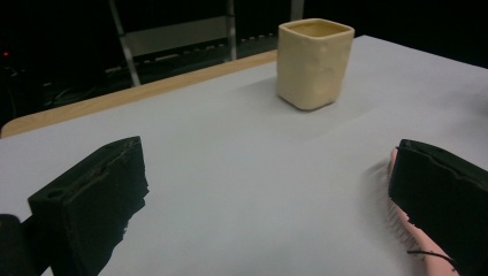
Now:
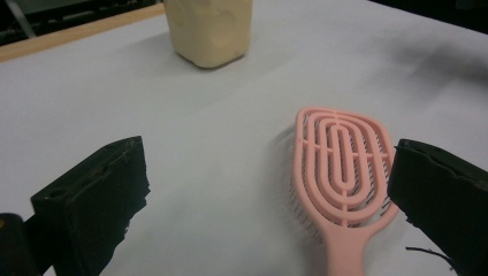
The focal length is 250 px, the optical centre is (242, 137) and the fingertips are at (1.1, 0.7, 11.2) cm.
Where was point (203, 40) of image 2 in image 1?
[307, 88]
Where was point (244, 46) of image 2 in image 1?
[336, 94]
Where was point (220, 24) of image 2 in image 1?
[322, 77]
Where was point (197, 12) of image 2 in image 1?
[306, 67]
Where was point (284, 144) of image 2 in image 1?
[376, 176]
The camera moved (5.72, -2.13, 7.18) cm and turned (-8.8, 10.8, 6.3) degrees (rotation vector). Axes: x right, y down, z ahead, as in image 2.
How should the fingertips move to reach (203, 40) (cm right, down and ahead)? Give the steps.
In image 1: (307, 88)
Lens distortion: small
Without the rotation = (307, 88) rotated by (8.8, -10.8, -6.3) degrees = (252, 44)
Shift in x = 252 - 203 = 49 px
Pixels from centre = 252 - 242 = 10 px
Depth = (focal length × move right - pixels from centre × move ahead) / shift = (250 × 5.72 - 10 × 7.18) / 49 = (1430 - 71.8) / 49 = 1358.2 / 49 = 27.7 cm
Right of the camera = (x - centre x) × depth / focal length = (203 - 242) × 27.7 / 250 = -4.3 cm
Down from the camera = (y - centre y) × depth / focal length = (40 - 137) × 27.7 / 250 = -10.7 cm
From the fingertips = (right, down, depth) - fingertips = (-4.3, -10.7, 27.7) - (1.1, 0.7, 11.2) = (-5.4, -11.4, 16.5) cm
Between the fingers? no
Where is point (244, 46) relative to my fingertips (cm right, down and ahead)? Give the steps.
In image 1: (336, 94)
Lens distortion: small
Without the rotation = (336, 94) rotated by (8.8, -10.8, -6.3) degrees = (281, 49)
Shift in x = 281 - 244 = 37 px
Pixels from centre = 281 - 242 = 39 px
Depth = (focal length × move right - pixels from centre × move ahead) / shift = (250 × 5.72 - 39 × 7.18) / 37 = (1430 - 280.02) / 37 = 1149.98 / 37 = 31.1 cm
Right of the camera = (x - centre x) × depth / focal length = (244 - 242) × 31.1 / 250 = 0.2 cm
Down from the camera = (y - centre y) × depth / focal length = (46 - 137) × 31.1 / 250 = -11.3 cm
From the fingertips = (right, down, depth) - fingertips = (0.2, -11.3, 31.1) - (1.1, 0.7, 11.2) = (-0.9, -12.0, 19.9) cm
Between the fingers? no
